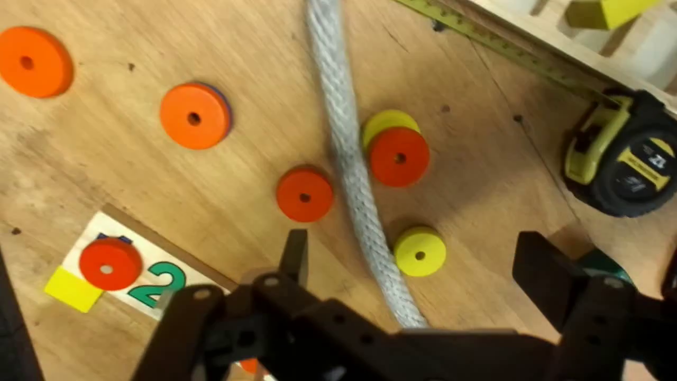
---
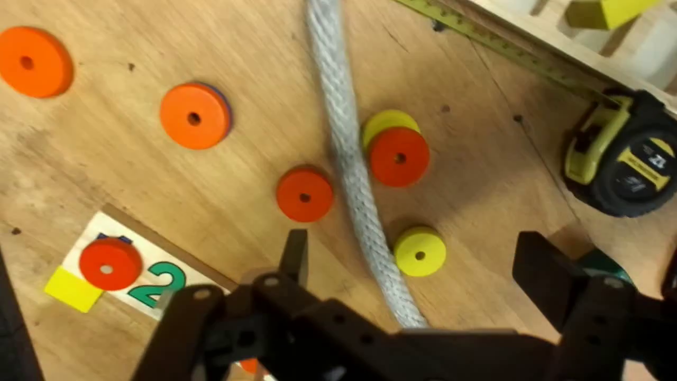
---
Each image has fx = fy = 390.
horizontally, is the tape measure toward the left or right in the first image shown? right
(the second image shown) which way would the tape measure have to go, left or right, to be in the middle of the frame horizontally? left
